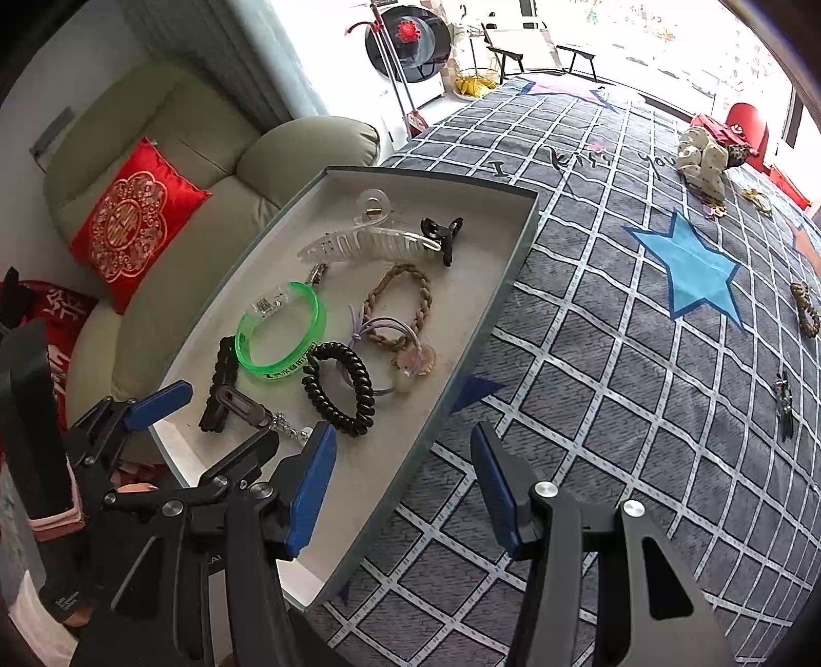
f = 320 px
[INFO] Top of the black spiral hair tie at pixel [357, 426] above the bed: 1.6 centimeters
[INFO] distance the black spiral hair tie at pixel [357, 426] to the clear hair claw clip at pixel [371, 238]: 12.8 centimeters
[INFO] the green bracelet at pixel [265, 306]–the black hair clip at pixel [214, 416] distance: 9.4 centimeters
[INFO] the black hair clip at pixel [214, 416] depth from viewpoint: 20.0 centimeters
